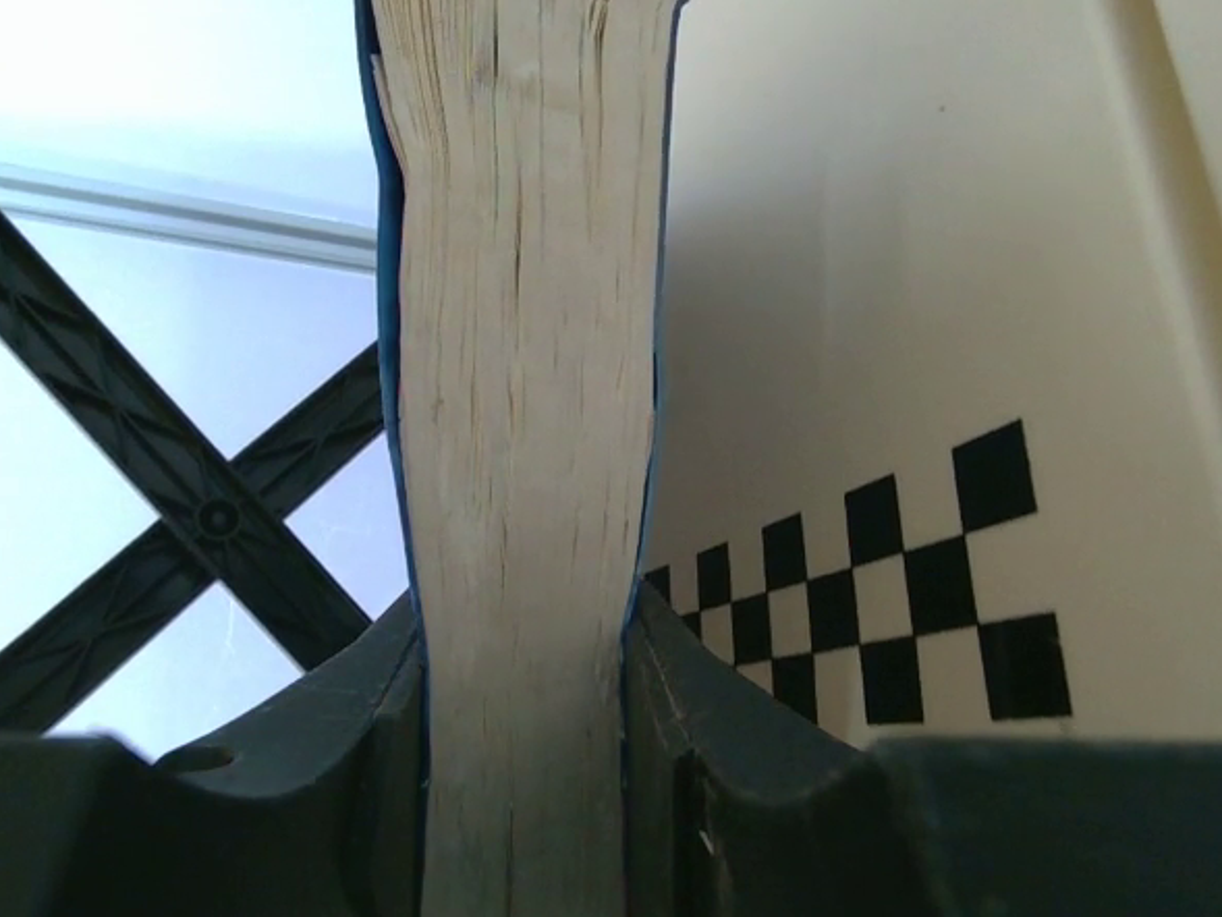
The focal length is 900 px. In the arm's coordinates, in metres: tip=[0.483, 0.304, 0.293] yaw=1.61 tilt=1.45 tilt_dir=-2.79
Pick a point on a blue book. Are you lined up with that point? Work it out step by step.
Blue book: at (515, 67)
Spot straight below the gripper: (761, 617)
Gap right in the image ≈ 0.062 m (measured parallel to the ground, though from here the point appears left of the landing spot)
Gap up in the image ≈ 0.046 m
Image right, in the arm's axes = (cos(yaw), sin(yaw)) = (cos(1.61), sin(1.61)) = (-0.039, 0.999)
Image up, in the arm's axes = (-sin(yaw), cos(yaw)) = (-0.999, -0.039)
Move = gap right × image right + gap up × image up = 0.062 × (-0.039, 0.999) + 0.046 × (-0.999, -0.039) = (-0.048, 0.060) m
New position = tip + move = (0.483, 0.304) + (-0.048, 0.060) = (0.435, 0.364) m
Length of the move = √((-0.048)² + 0.060²) = 0.077 m
Lined up (within 0.02 m)? 0.077 ≥ 0.02, so no
